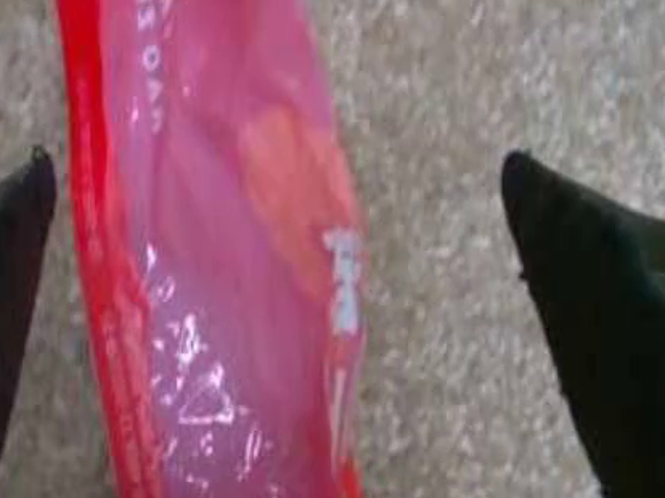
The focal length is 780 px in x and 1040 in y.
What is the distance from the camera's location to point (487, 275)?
0.201 meters

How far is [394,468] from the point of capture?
180 mm

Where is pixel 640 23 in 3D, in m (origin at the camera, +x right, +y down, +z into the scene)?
(0.089, -0.050, 0.241)

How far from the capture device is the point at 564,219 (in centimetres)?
12.2

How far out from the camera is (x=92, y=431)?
151 millimetres

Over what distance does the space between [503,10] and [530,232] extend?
3.90 inches

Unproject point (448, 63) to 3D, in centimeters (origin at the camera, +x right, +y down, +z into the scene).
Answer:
(2.9, -3.6, 20.5)

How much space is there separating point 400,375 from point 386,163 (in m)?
0.038

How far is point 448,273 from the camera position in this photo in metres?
0.195

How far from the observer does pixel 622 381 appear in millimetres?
109

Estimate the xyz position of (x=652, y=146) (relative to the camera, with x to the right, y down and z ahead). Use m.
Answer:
(0.089, -0.022, 0.235)

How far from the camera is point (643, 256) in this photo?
10.7 cm

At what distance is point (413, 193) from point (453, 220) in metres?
0.012

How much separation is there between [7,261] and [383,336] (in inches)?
3.85

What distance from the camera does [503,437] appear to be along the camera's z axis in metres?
0.195

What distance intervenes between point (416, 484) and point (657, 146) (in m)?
0.110

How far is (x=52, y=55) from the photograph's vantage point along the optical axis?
15.6cm
